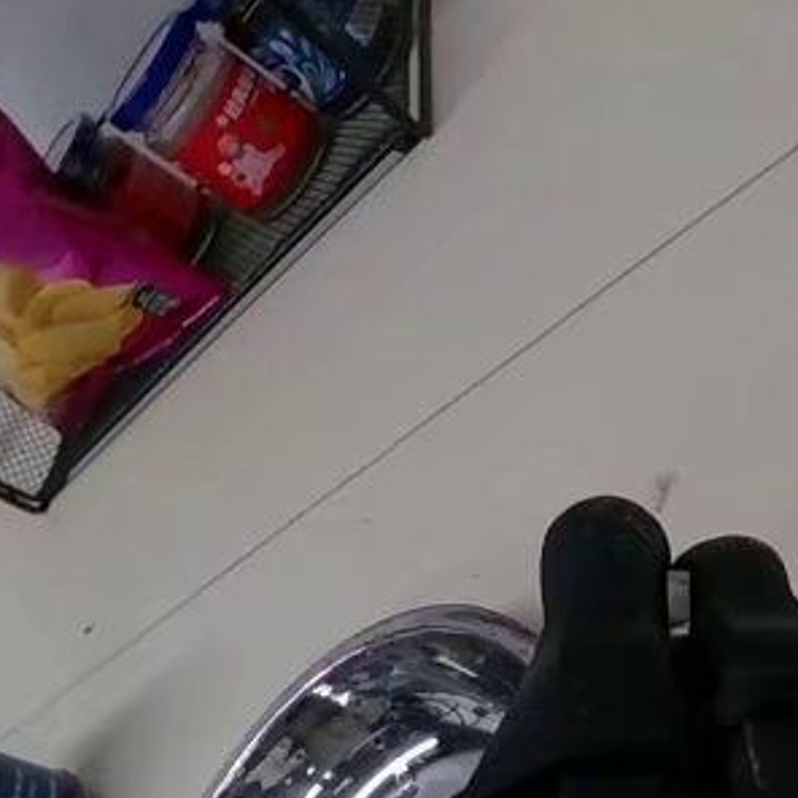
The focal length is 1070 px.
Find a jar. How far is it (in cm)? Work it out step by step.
Pixel: (203, 106)
Edges: (186, 172), (257, 70)
Span in pixels = √((257 - 186)² + (172 - 70)²) = 124 px
Physical span ≈ 5.4 cm
Distance from the camera = focal length × physical span / span in pixels = 1070 × 5.4 / 124 = 46.6 cm
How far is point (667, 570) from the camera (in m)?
0.094
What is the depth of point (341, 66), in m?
0.409
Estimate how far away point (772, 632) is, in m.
0.078
